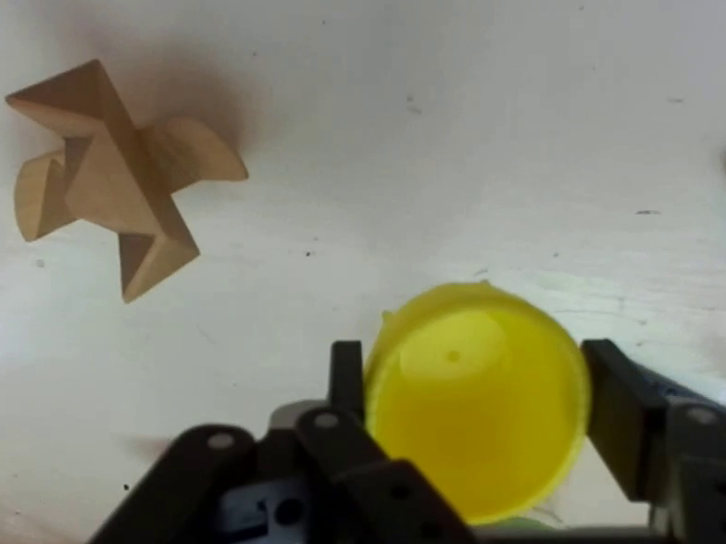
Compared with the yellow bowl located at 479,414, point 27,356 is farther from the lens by 8.0 cm.
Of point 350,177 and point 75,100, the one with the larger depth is point 350,177.
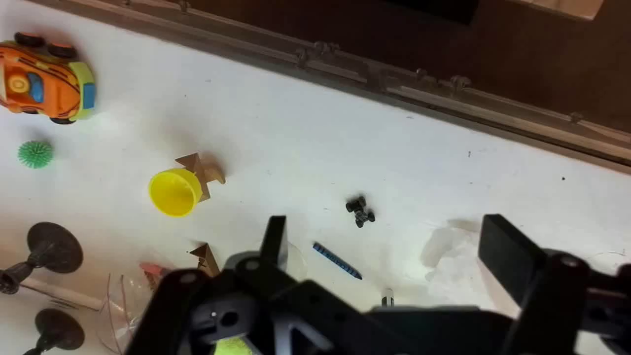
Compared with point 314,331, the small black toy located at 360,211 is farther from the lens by 38.9 cm.
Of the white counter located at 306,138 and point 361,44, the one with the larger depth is point 361,44.
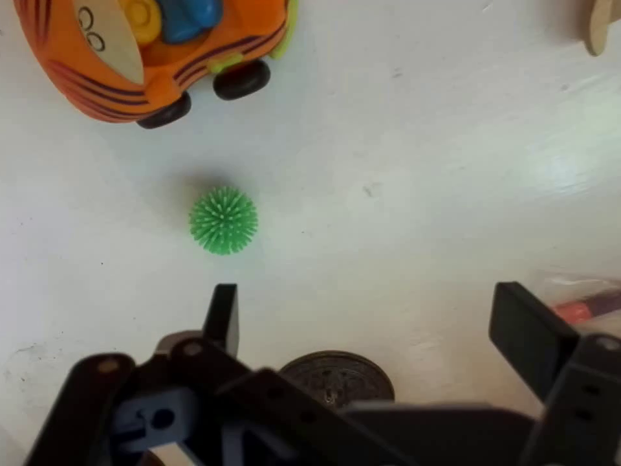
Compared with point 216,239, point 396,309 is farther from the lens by 6.1 cm.
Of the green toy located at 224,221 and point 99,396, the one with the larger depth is the green toy located at 224,221.
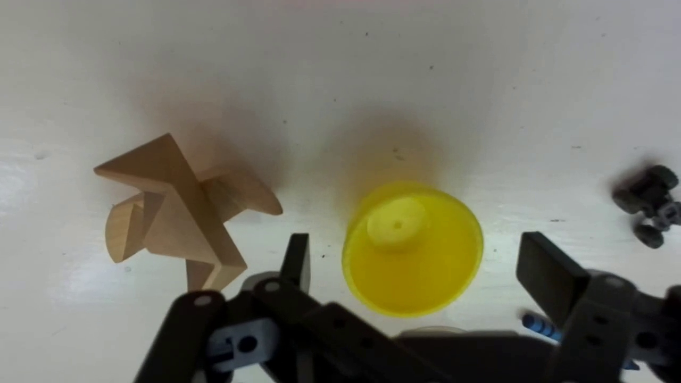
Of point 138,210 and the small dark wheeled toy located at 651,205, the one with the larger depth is the small dark wheeled toy located at 651,205.
